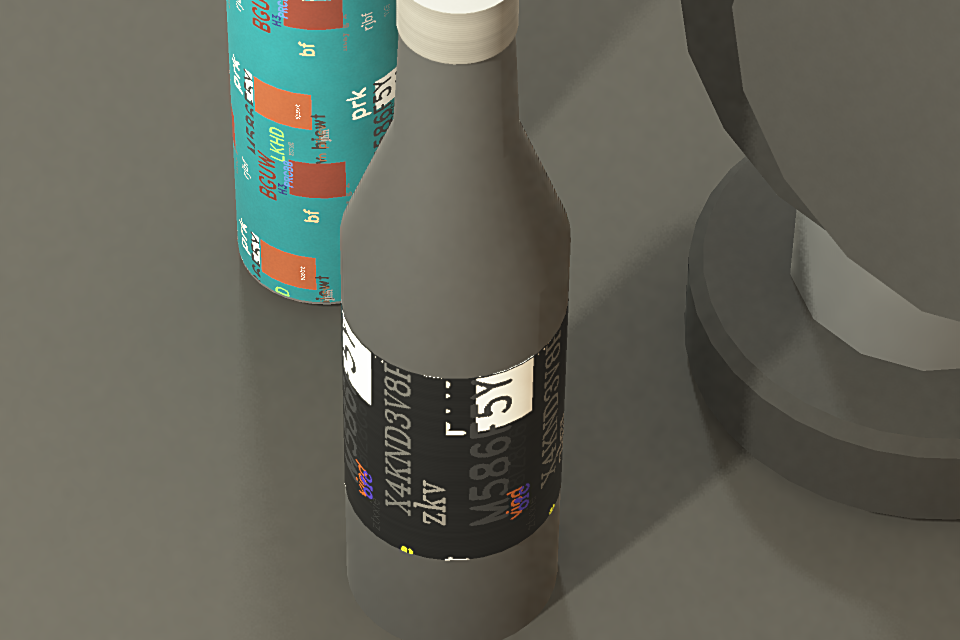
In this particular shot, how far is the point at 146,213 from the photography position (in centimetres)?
125.4

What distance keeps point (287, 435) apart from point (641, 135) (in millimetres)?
164

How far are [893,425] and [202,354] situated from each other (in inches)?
8.25

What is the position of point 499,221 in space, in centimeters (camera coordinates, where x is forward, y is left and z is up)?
(103.1, -0.5, 2.5)

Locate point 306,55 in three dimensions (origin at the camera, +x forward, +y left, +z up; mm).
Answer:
(1147, 49, 74)

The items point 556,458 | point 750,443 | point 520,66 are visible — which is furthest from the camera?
point 520,66

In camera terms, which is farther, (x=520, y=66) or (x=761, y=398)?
(x=520, y=66)

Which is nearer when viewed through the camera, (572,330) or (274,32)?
(274,32)

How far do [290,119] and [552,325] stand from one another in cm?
14.0

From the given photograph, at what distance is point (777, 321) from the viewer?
1180 millimetres

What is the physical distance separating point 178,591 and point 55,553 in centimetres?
3.8

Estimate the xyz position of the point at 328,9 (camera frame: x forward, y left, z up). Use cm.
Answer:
(113.4, 4.2, 8.6)

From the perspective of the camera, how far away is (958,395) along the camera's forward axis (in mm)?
1162

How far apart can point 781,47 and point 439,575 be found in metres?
0.230

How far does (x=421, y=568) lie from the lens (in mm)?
1118

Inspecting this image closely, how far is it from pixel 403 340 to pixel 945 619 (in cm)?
19.8

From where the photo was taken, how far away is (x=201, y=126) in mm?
1280

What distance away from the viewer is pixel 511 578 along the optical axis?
1128 millimetres

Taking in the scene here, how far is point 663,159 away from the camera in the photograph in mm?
1272

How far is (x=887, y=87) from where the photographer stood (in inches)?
36.48

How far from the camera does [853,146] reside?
37.36 inches

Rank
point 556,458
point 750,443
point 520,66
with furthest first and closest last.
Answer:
1. point 520,66
2. point 750,443
3. point 556,458
